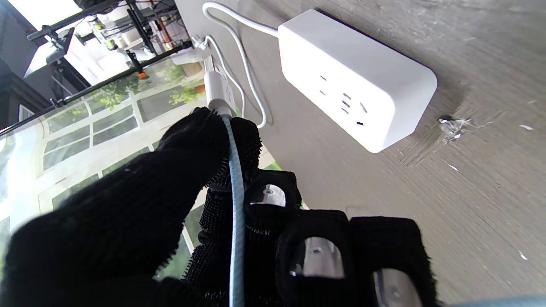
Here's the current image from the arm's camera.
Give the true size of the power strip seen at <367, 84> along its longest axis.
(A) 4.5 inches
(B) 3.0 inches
A
